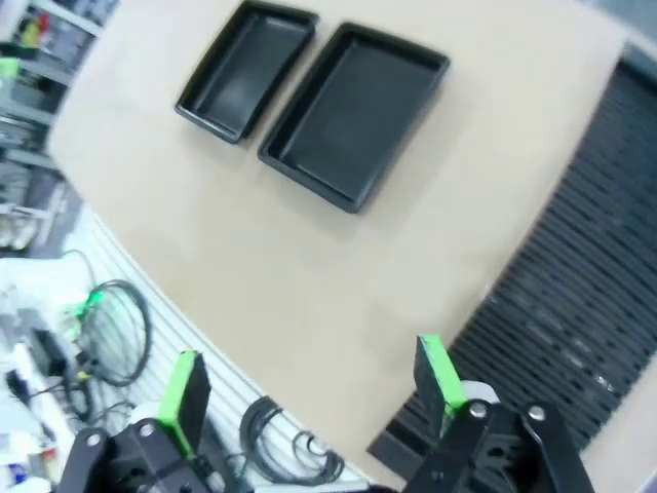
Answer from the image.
Going straight from the spot at pixel x=519, y=271 to the long ribbed black rack seen at x=554, y=298 covers 4 cm.
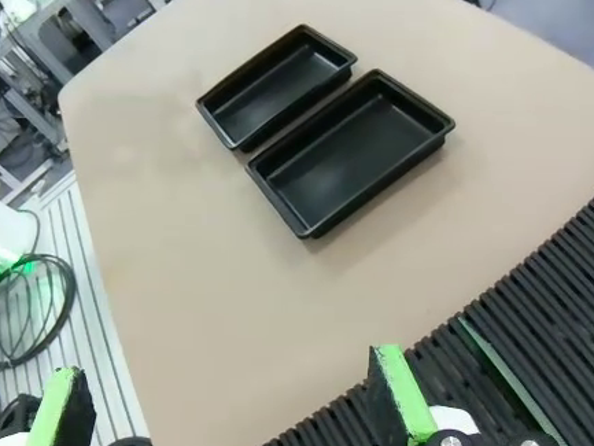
Going straight from the black slotted rack seen at x=580, y=309 to the spot at pixel x=526, y=17 covers 164 cm.
